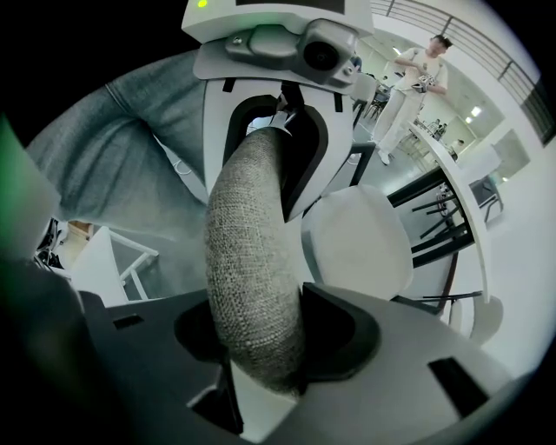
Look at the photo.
(1) Which one is deeper in the image, the spot at (227, 271) or the spot at (204, 279)?
1: the spot at (227, 271) 2: the spot at (204, 279)
Solution: 2
(2) If I'm looking through this camera, how far away is the spot at (316, 191)?
1: 10 cm 2: 1 cm 3: 2 cm 4: 5 cm
Solution: 1
(3) What's the camera's distance to the spot at (308, 182)?
1: 10 cm 2: 5 cm
Solution: 1
